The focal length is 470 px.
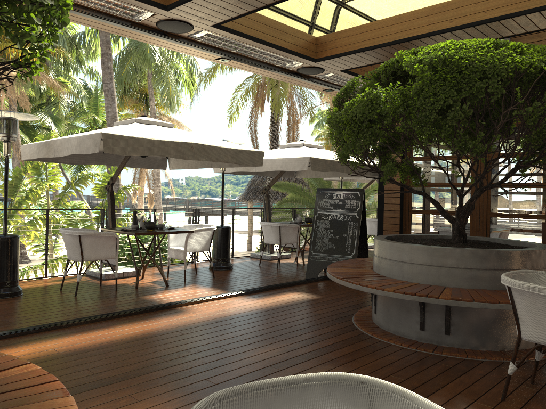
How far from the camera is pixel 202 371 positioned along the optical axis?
10.9 feet

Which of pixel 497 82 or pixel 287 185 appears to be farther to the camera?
pixel 287 185

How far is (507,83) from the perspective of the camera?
3.35 meters

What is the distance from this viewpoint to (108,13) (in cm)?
456

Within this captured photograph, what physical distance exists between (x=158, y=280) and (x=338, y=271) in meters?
3.15

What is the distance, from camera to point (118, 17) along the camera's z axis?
4.66 meters

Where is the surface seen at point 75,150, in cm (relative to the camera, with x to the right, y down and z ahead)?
(-222, -50, 531)

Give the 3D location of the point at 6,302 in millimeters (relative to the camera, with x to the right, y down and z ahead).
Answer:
(-2956, 1190, 5236)

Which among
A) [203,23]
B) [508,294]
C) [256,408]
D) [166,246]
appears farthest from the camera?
[166,246]

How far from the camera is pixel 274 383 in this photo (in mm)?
1202

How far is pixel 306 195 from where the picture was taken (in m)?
15.8

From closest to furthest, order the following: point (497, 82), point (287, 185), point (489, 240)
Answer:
point (497, 82), point (489, 240), point (287, 185)

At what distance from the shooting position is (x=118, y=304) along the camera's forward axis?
5258 millimetres

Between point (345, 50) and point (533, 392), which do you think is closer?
point (533, 392)

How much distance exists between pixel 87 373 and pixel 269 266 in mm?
5228

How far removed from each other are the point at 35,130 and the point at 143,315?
30.2 metres

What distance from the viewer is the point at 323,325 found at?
462cm

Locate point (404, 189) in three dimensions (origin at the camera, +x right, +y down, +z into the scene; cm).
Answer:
(228, -11, 818)

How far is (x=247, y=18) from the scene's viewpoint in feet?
16.9

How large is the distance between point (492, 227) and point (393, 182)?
11.0 ft

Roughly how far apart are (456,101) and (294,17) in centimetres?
301

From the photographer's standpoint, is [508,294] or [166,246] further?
[166,246]

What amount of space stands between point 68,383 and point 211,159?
3352 millimetres
